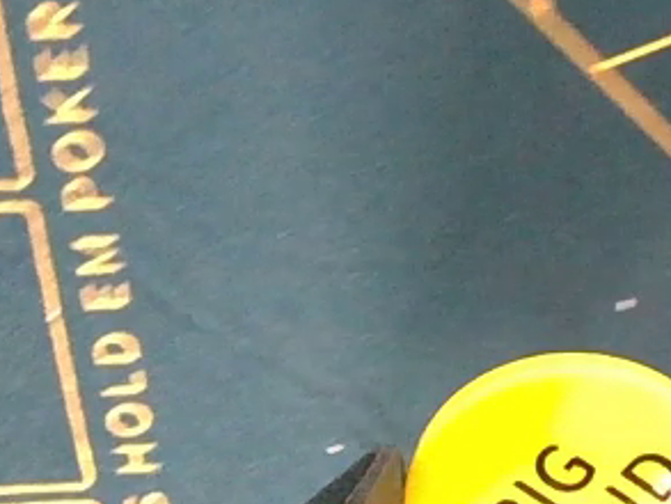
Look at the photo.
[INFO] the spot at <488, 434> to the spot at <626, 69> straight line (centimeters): 8.0
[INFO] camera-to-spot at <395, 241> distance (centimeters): 19.5
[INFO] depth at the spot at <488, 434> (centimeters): 13.5
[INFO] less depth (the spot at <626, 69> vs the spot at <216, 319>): spot at <626, 69>
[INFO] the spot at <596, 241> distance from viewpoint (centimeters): 18.7
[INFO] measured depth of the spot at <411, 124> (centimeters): 18.9
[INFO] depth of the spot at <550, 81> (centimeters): 18.2
